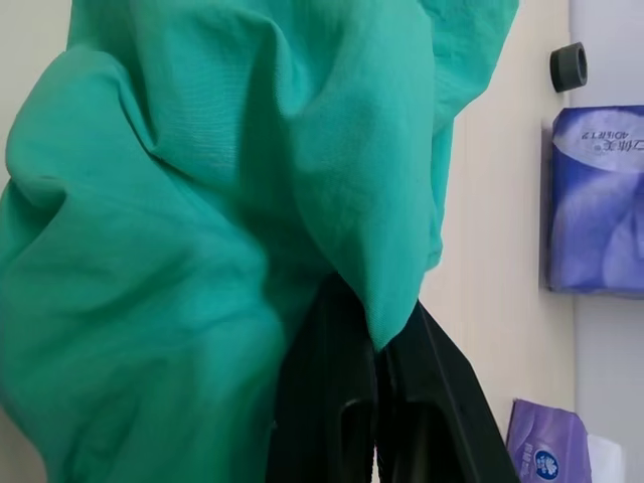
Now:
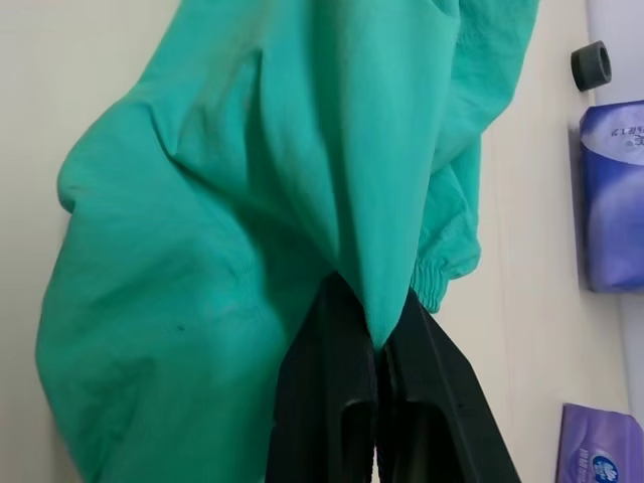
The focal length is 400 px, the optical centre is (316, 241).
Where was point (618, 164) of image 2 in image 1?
[586, 167]
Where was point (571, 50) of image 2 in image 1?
[550, 49]
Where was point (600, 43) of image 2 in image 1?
[579, 45]
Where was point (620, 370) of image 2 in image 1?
[570, 368]
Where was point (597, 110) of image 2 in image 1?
[570, 112]
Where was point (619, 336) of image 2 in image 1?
[572, 335]
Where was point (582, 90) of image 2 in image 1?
[558, 90]
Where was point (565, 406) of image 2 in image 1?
[515, 401]
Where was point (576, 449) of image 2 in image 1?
[521, 443]
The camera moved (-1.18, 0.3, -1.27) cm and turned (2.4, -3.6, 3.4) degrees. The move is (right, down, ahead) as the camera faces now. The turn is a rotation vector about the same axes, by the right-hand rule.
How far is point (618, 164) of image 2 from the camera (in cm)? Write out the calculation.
In image 1: (586, 167)
Lens distortion: small
With the camera's turn undone = (586, 167) rotated by (-2.4, 3.6, -3.4) degrees = (617, 164)
Shift in x = 617 - 618 = -1 px, too small to triangulate
Depth by eye ≈ 47.6 cm
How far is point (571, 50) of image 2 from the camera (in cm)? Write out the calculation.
In image 1: (550, 49)
Lens distortion: small
With the camera's turn undone = (550, 49) rotated by (-2.4, 3.6, -3.4) degrees = (568, 48)
Shift in x = 568 - 571 = -3 px, too small to triangulate
Depth by eye ≈ 57.8 cm
